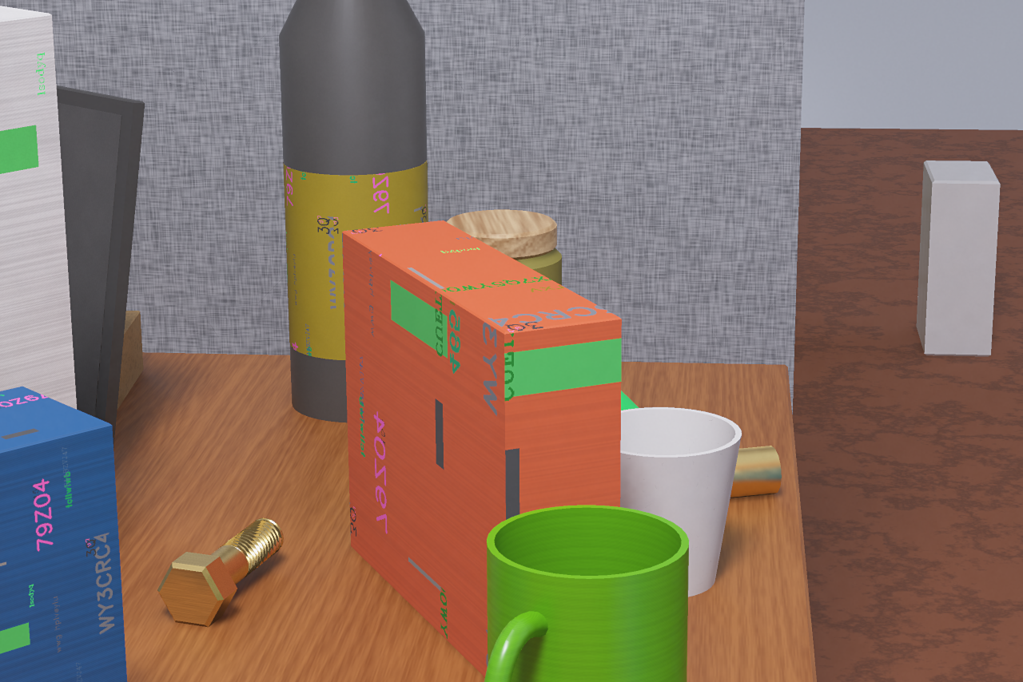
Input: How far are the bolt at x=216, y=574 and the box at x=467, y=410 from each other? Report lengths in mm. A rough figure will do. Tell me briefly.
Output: 164 millimetres
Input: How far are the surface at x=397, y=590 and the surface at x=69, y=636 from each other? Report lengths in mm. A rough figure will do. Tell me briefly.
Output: 288 millimetres
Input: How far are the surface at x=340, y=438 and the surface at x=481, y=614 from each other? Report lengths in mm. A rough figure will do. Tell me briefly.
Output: 353 millimetres
